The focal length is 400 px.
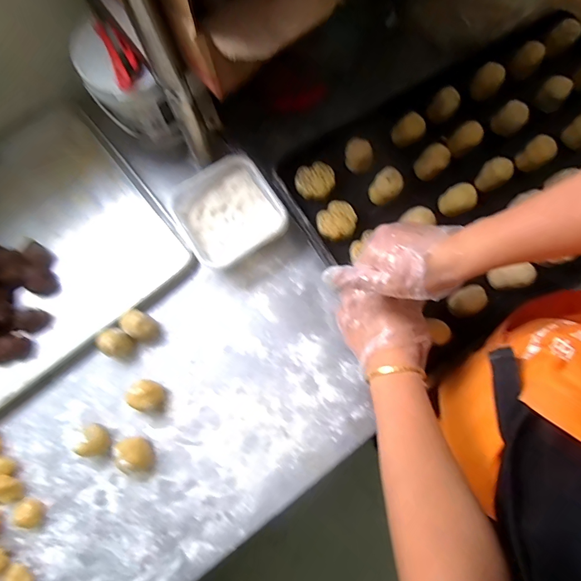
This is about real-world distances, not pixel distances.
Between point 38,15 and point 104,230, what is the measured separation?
395mm

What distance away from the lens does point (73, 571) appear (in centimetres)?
57.3

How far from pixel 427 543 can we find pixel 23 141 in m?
0.884

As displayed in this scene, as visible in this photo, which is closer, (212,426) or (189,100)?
(189,100)

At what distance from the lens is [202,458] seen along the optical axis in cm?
60.8

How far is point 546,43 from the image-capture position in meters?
0.681

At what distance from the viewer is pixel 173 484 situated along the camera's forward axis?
59.9 cm

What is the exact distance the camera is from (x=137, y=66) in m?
0.577

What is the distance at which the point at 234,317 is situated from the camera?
0.663m

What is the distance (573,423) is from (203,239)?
559mm

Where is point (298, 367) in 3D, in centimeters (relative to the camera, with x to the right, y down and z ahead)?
(1.3, 12.4, 63.9)

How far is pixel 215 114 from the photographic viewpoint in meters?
0.731

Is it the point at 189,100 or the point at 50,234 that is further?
the point at 50,234

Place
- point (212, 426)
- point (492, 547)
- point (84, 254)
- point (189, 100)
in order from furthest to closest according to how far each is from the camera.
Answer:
point (84, 254) → point (212, 426) → point (189, 100) → point (492, 547)

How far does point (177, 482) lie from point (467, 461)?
1.352 feet

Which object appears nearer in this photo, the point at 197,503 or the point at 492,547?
the point at 492,547

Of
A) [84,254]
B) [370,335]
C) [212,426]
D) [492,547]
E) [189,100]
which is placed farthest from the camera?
[84,254]

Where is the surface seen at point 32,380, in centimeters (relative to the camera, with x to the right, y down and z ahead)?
(-41.7, 14.5, 64.4)

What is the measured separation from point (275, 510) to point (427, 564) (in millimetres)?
334

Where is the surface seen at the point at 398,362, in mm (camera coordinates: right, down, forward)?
(123, 81, 451)

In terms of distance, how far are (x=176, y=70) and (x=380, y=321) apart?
1.341 feet

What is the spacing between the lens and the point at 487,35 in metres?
0.722

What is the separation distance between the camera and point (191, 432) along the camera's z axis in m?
0.620
